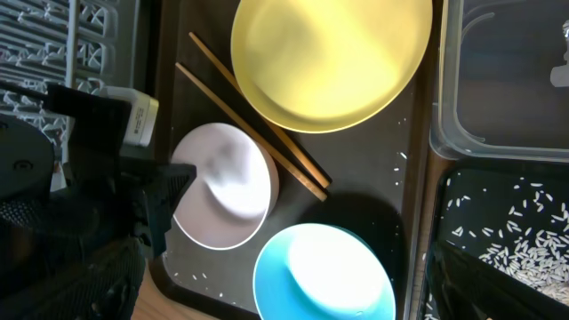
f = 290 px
How far off is the light-blue bowl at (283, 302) from the fingertips in each gripper direction? Report lengths in cm. A rough figure will do. Answer in JSON. Positive means right and up and forward.
=> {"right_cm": 0, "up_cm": -16, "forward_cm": 12}
